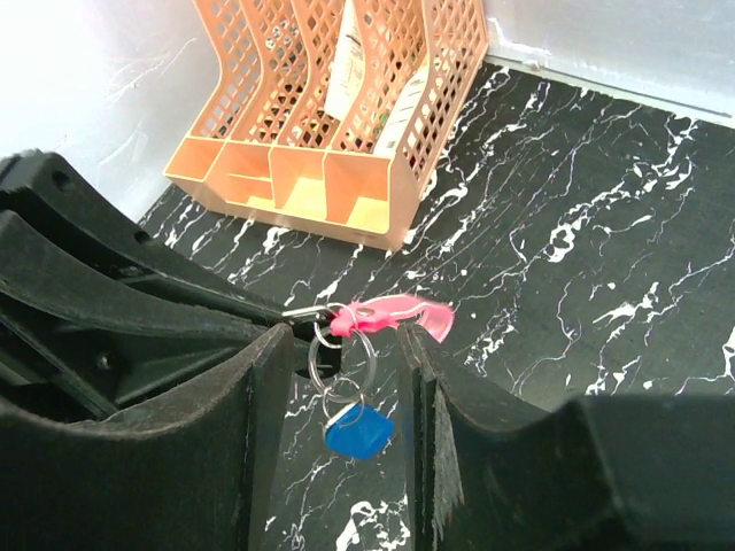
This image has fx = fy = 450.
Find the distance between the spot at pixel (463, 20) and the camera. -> That's 513 millimetres.
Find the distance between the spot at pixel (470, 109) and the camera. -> That's 555 millimetres.
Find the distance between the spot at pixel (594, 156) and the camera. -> That's 465 millimetres.
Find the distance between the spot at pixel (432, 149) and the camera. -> That's 528 millimetres.
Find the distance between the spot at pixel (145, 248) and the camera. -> That's 166 millimetres.
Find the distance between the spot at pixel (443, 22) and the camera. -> That's 477 millimetres.
